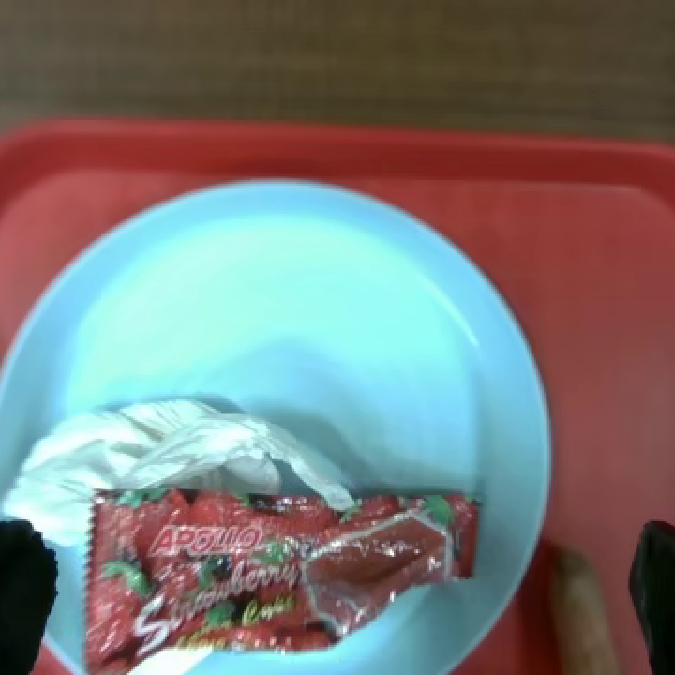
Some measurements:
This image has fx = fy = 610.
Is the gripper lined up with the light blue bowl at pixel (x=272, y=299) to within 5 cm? yes
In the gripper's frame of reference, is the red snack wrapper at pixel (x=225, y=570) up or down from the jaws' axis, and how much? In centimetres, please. Move 6.9 cm down.
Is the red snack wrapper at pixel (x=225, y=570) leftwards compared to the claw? yes
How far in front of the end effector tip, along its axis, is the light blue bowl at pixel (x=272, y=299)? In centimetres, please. The light blue bowl at pixel (x=272, y=299): 12.7 cm.
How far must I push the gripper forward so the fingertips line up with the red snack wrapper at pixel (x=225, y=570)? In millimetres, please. About 61 mm along the axis.
